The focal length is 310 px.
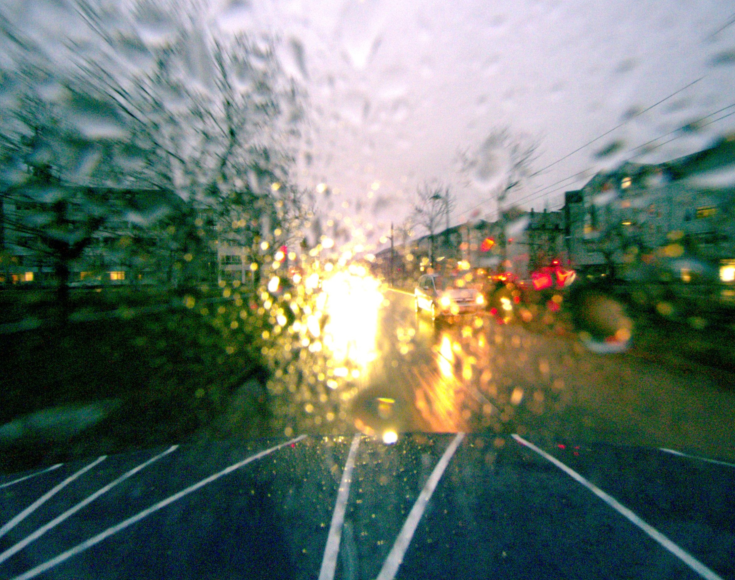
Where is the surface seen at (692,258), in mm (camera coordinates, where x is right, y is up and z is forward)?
(41220, 4115, 39883)

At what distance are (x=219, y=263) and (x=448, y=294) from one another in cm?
6832

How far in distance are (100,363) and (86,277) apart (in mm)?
80529

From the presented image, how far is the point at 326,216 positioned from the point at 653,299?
18813mm

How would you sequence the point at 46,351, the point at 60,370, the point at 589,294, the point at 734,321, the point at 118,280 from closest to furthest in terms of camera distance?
1. the point at 60,370
2. the point at 46,351
3. the point at 734,321
4. the point at 589,294
5. the point at 118,280

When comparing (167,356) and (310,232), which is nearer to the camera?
(167,356)

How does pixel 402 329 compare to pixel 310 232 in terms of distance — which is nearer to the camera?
pixel 402 329

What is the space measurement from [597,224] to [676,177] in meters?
10.9

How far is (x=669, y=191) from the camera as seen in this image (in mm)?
41786

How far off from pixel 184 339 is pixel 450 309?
8.15 meters

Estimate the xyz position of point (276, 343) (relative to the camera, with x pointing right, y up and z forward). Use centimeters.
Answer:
(-219, -126, 728)

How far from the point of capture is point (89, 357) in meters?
5.94

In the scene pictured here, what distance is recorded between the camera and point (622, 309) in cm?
1242

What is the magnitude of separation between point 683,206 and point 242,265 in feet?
249

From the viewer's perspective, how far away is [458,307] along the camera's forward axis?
10.8m

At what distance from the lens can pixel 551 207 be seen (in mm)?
23748

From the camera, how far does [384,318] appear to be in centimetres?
1208

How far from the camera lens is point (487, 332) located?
29.1ft

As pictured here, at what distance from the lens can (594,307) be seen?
13.1 m

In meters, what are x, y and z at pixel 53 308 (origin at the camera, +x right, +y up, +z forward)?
(-16.62, -0.95, 15.75)

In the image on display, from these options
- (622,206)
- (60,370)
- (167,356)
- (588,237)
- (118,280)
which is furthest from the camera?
(118,280)

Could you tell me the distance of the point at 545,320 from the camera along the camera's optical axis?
957cm
